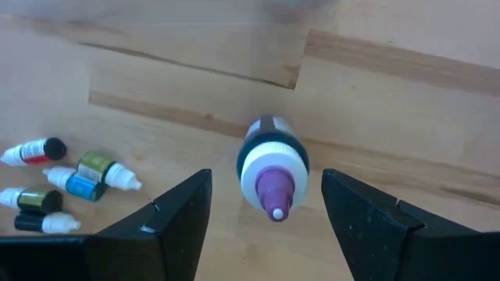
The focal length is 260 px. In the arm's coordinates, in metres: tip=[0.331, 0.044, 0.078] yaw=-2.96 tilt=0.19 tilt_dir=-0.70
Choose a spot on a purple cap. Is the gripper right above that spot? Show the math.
Purple cap: pixel (275, 172)
Going straight down, the gripper lands at: (273, 183)
Gap right in the picture: about 0.000 m
Gap up in the picture: about 0.009 m
Picture right, in the arm's axes = (cos(yaw), sin(yaw)) = (cos(-2.96), sin(-2.96)) = (-0.984, -0.181)
Picture up, in the arm's axes = (-sin(yaw), cos(yaw)) = (0.181, -0.984)
Move = gap right * picture right + gap up * picture up = 0.000 * (-0.984, -0.181) + 0.009 * (0.181, -0.984) = (0.002, -0.009) m
Target = tip + move = (0.331, 0.044) + (0.002, -0.009) = (0.333, 0.035) m
Length of the move = sqrt(0.002^2 + (-0.009)^2) = 0.009 m
Lined up (within 0.02 m)? 0.009 < 0.02, so yes
